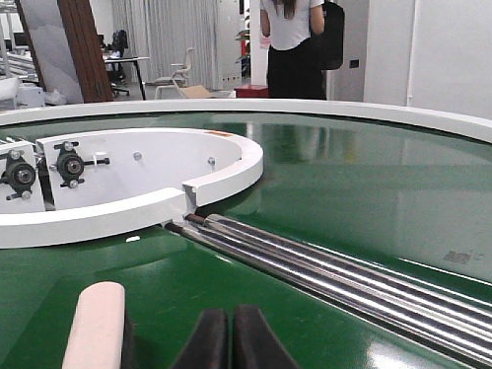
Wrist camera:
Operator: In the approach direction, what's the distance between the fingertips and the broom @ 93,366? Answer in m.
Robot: 0.150 metres more.
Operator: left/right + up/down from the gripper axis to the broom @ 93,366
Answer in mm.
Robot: In the gripper's frame, pointing the fingers straight at the broom @ 93,366 calls for a shift of 80 millimetres to the left and 123 millimetres down.
